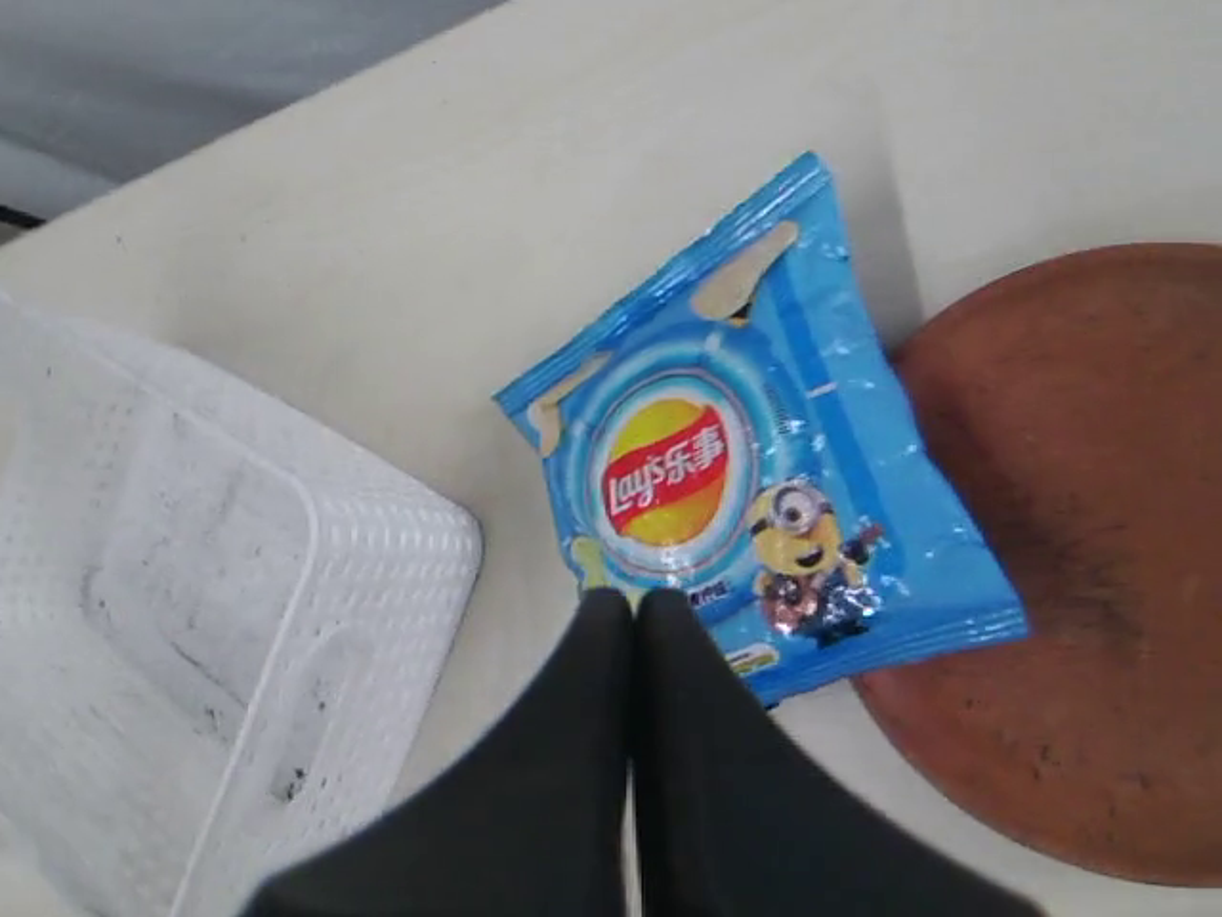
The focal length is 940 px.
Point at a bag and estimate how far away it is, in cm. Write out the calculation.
Location: (749, 446)
Opposite edges: (656, 274), (836, 679)
Apparent size = √((836 − 656)² + (679 − 274)²) = 443 px
Physical size ≈ 12.4 cm
Depth = focal length × physical size ÷ apparent size = 940 × 12.4 ÷ 443 = 26.3 cm
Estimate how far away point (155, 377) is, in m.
0.338
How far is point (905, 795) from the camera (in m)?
0.256
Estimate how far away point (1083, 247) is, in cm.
25.5
